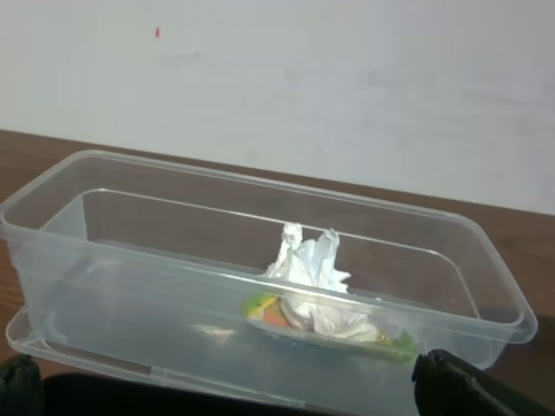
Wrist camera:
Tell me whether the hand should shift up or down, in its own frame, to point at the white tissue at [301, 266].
down

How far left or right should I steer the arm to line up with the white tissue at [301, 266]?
right: 59 mm

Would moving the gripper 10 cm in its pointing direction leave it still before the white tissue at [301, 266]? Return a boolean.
true

